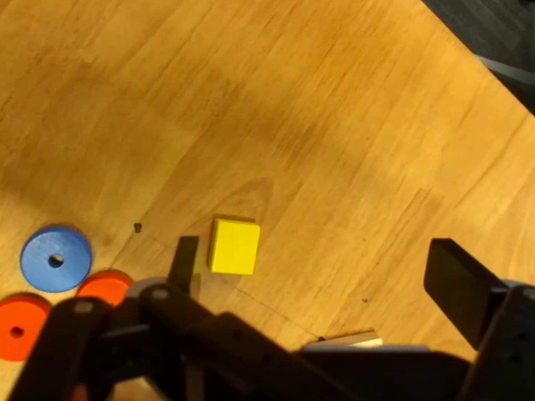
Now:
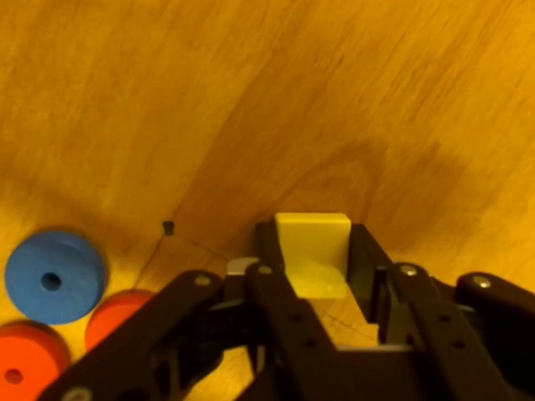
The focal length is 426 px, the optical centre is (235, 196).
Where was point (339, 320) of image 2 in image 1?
[243, 291]
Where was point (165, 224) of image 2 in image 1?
[135, 225]
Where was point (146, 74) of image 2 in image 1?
[132, 128]
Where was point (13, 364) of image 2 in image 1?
[16, 323]
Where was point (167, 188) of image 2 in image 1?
[139, 201]
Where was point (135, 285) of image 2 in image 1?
[111, 266]
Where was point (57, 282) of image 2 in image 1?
[59, 262]
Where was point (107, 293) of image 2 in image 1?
[91, 272]
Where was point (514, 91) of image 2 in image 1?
[341, 156]
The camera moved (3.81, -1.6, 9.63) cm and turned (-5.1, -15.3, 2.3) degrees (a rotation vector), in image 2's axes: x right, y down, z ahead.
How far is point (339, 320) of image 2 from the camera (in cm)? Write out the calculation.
Same point in image 1: (243, 291)
Lens distortion: small
With the camera's turn undone = (243, 291) rotated by (5.1, 15.3, -2.3) degrees = (362, 252)
Shift in y = 252 - 320 = -68 px
Pixels from centre = 252 - 196 = 56 px
Depth = (focal length · move down - pixels from centre · move ahead) / shift = (426 · (-1.6) - 56 · 9.63) / (-68) = (-681.6 - 539.28) / (-68) = -1220.88 / (-68) = 18.0 cm
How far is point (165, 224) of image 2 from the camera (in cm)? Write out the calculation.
Same point in image 1: (135, 225)
Lens distortion: small
With the camera's turn undone = (135, 225) rotated by (5.1, 15.3, -2.3) degrees = (251, 188)
Shift in x = 251 - 165 = 86 px
Pixels from centre = 251 - 235 = 16 px
Depth = (focal length · move right - pixels from centre · move ahead) / shift = (426 · 3.81 - 16 · 9.63) / 86 = (1623.06 - 154.08) / 86 = 1468.98 / 86 = 17.1 cm
